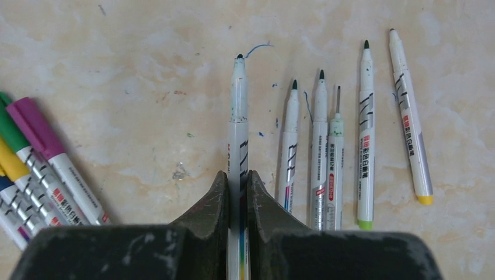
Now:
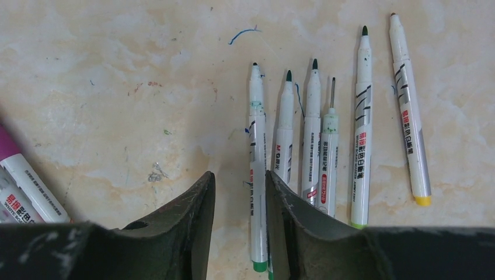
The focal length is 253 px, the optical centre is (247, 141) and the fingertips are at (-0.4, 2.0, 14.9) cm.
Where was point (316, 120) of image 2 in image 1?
[323, 124]
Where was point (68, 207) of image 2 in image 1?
[103, 201]
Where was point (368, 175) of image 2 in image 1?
[372, 175]
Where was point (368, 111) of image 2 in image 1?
[371, 116]
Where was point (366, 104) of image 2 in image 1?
[369, 109]
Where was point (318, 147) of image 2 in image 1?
[325, 148]
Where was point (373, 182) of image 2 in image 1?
[377, 182]
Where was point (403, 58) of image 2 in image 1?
[402, 68]
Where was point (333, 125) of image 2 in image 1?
[338, 129]
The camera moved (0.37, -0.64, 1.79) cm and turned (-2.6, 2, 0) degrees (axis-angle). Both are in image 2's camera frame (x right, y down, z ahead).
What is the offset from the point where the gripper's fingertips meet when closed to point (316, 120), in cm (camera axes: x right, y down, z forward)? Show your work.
Match in image 1: (323, 124)
Lens distortion: small
With the camera's turn undone = (323, 124) rotated by (2.6, -2, 0) degrees = (314, 113)
Shift in y = 113 - 120 = -7 px, too small to triangulate
Depth by eye: about 15.6 cm
Right of the camera = (x - centre x) * depth / focal length = (316 - 247) * 15.6 / 253 = 4.3 cm
Down from the camera = (y - centre y) * depth / focal length = (120 - 141) * 15.6 / 253 = -1.3 cm
From the fingertips = (right, down, depth) - fingertips = (4.3, -1.3, 15.6) - (-0.4, 2.0, 14.9) = (4.7, -3.3, 0.7) cm
Between the fingers? no
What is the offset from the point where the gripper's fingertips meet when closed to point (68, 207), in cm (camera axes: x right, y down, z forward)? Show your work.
Match in image 1: (103, 201)
Lens distortion: small
With the camera's turn undone = (103, 201) rotated by (2.6, -2, 0) degrees = (93, 190)
Shift in x = 93 - 68 = 25 px
Pixels from centre = 93 - 247 = -154 px
Depth = (focal length * move right - pixels from centre * move ahead) / shift = (253 * 0.37 - (-154) * 1.79) / 25 = (93.61 - (-275.66)) / 25 = 369.27 / 25 = 14.8 cm
Right of the camera = (x - centre x) * depth / focal length = (68 - 247) * 14.8 / 253 = -10.5 cm
Down from the camera = (y - centre y) * depth / focal length = (207 - 141) * 14.8 / 253 = 3.9 cm
From the fingertips = (right, down, depth) - fingertips = (-10.5, 3.9, 14.8) - (-0.4, 2.0, 14.9) = (-10.1, 1.9, -0.1) cm
Between the fingers? no
